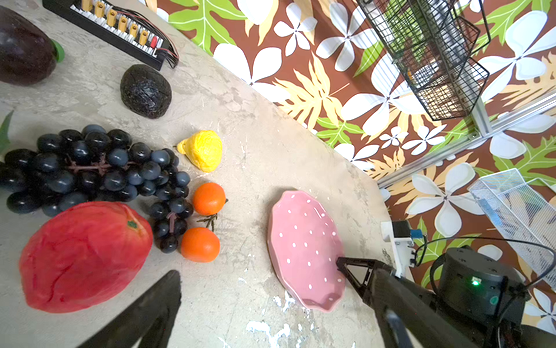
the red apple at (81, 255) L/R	left
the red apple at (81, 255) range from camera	5 inches
